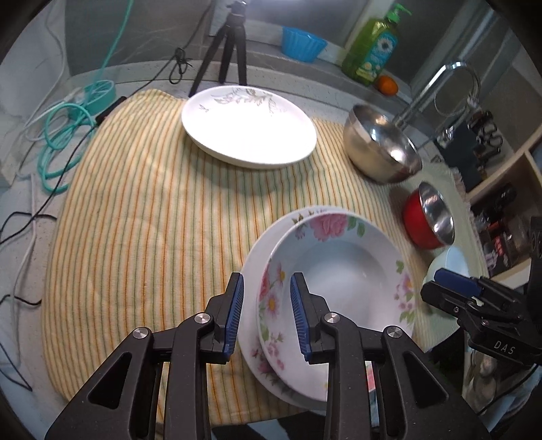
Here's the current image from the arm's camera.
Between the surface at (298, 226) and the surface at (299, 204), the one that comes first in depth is the surface at (298, 226).
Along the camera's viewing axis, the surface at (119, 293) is 0.141 m out.
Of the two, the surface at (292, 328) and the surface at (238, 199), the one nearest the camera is the surface at (292, 328).
